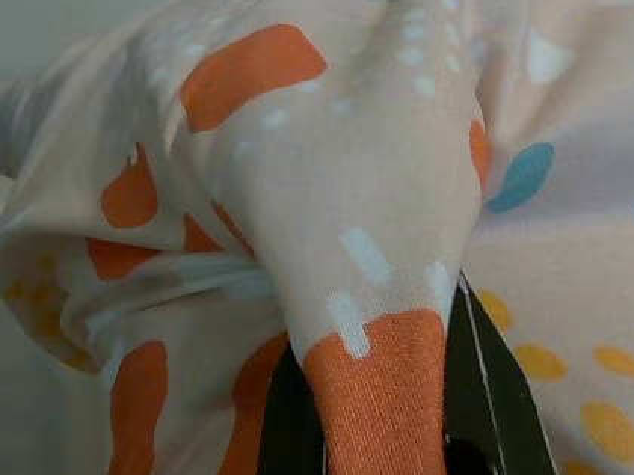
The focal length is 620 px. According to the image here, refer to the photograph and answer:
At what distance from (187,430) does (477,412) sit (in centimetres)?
7.9

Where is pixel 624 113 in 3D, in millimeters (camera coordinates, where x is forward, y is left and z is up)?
(110, -57, 23)

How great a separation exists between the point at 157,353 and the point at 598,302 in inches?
3.99

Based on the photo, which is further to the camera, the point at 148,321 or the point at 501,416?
the point at 148,321

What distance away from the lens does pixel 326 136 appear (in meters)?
0.089

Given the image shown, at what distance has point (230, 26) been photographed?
0.138m

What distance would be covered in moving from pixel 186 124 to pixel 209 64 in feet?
0.052

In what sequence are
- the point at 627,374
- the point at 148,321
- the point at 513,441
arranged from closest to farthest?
the point at 513,441 < the point at 627,374 < the point at 148,321

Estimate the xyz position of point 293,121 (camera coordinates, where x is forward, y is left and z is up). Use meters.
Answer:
(0.095, 0.004, 0.018)

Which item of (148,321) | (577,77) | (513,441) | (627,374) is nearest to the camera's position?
(513,441)

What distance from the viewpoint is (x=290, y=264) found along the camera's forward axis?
0.077 meters

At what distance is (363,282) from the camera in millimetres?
74

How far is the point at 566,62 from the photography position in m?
0.125

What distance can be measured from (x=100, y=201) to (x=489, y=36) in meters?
0.109

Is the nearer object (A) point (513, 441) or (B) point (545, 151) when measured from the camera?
(A) point (513, 441)

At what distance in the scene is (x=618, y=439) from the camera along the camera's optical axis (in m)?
0.088

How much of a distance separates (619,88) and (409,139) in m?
0.054

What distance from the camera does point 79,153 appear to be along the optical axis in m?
0.184

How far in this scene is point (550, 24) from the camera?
0.437 feet

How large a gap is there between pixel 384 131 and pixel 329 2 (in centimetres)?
6.2

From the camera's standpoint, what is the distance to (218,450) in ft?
0.398

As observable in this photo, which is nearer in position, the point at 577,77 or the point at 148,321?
the point at 577,77

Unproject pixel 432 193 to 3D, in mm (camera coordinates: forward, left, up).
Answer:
(82, -15, 6)
